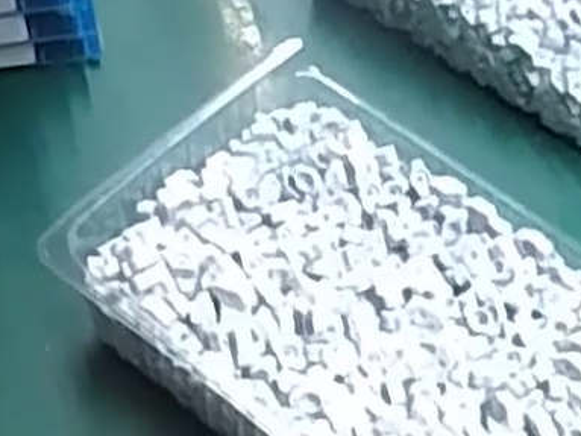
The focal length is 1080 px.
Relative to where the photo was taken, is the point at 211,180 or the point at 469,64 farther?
the point at 469,64

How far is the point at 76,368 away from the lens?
399mm

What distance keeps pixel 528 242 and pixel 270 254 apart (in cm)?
9.2

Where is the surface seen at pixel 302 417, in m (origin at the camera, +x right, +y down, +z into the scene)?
(0.004, 0.063, 0.342)

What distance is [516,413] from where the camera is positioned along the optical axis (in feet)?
1.156

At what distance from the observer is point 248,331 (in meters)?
0.356

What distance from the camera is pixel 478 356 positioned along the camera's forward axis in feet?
1.185

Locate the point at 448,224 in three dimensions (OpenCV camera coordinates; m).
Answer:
(0.057, 0.002, 0.391)

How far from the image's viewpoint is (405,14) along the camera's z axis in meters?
0.482

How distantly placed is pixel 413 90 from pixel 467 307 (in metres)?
0.156

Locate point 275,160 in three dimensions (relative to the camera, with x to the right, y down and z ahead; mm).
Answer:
(-5, -21, 401)

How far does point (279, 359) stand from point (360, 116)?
110 mm

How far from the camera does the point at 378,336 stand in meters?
0.366

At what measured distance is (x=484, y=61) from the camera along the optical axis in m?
0.470

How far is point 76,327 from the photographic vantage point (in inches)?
15.98

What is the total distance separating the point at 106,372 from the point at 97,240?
0.176 feet

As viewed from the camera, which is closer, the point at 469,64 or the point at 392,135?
the point at 392,135

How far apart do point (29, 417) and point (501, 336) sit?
17.2cm

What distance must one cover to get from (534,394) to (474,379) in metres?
0.020

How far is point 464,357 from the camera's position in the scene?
1.184 feet
